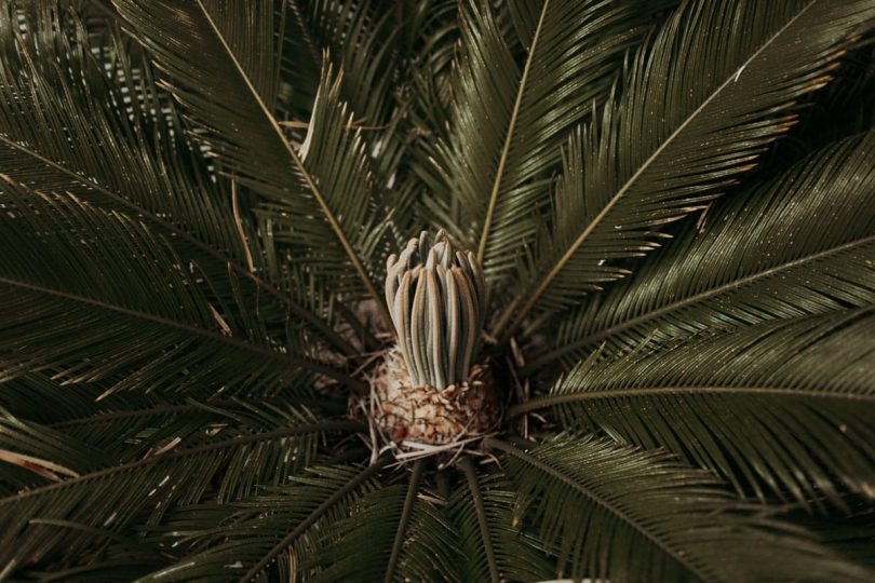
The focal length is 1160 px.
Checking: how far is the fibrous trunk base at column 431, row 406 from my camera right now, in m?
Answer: 1.45
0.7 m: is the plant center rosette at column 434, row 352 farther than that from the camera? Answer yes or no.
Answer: Yes
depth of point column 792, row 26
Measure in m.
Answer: 1.28
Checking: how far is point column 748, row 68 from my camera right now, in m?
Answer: 1.31
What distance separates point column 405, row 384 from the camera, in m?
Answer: 1.46
